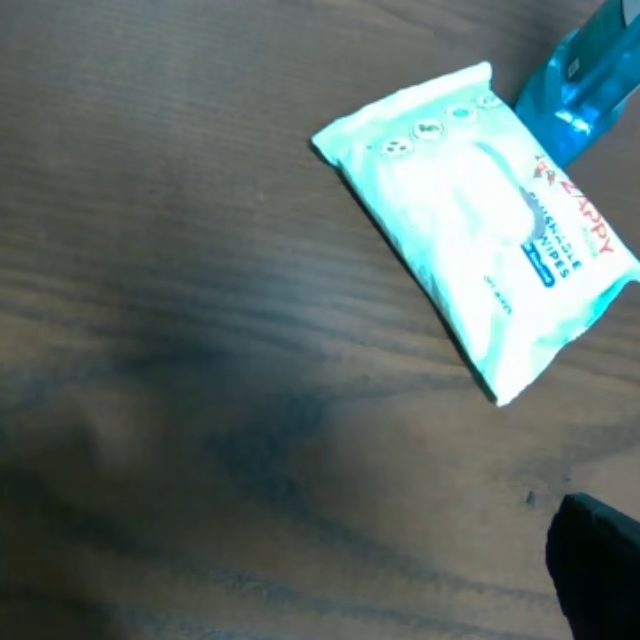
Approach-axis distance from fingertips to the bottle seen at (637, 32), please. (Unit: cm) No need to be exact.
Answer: 17
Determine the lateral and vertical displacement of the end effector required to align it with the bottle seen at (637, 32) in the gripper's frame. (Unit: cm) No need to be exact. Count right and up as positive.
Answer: (14, 8)
